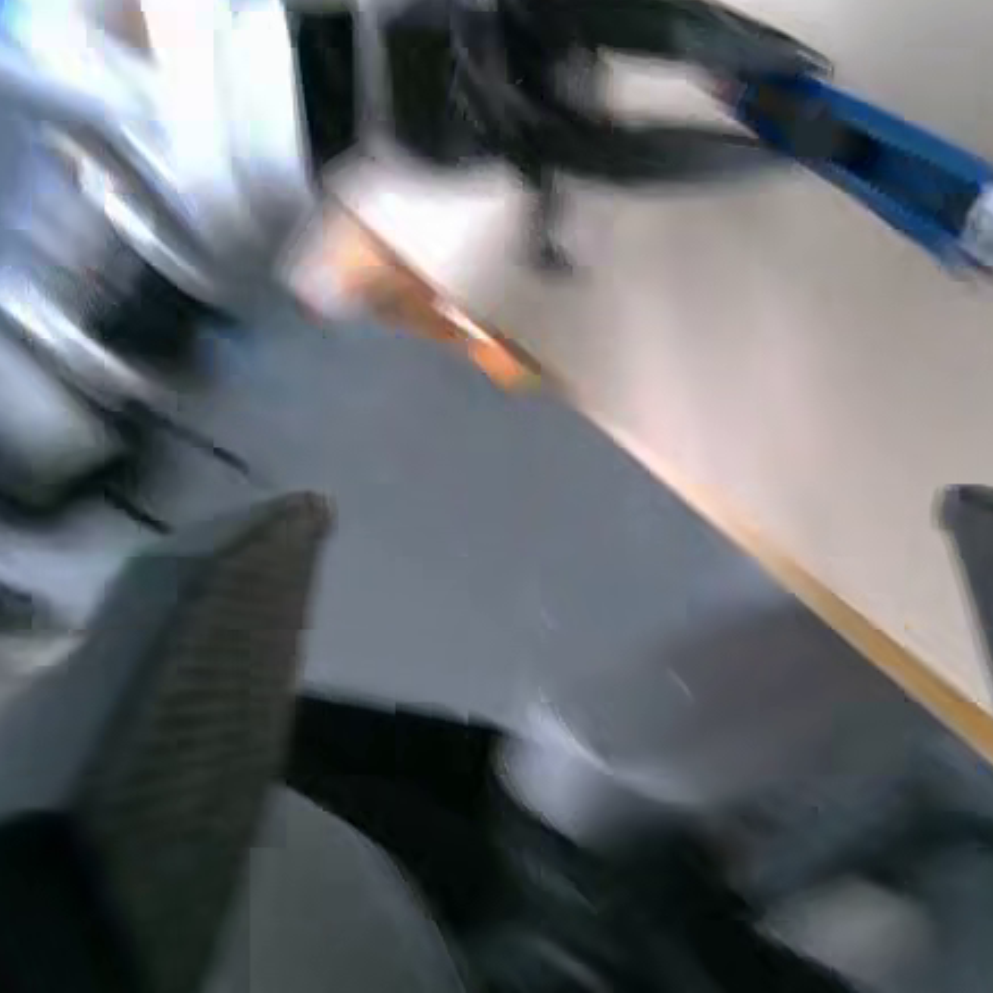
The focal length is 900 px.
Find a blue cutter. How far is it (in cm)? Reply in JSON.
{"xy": [989, 226], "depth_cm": 16.0}
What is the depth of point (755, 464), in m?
0.244
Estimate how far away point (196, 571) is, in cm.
7.3
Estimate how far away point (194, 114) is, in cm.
17.6
